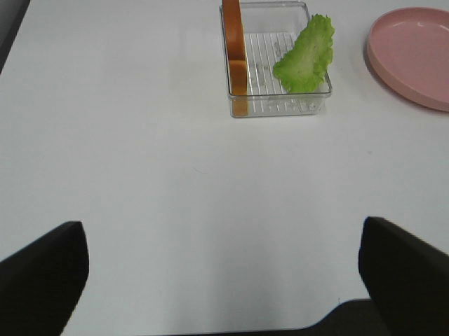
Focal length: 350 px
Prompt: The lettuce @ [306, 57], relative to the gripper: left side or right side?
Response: Confirmed: right.

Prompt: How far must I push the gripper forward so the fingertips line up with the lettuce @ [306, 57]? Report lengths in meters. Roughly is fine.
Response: Roughly 0.40 meters ahead of the tips.

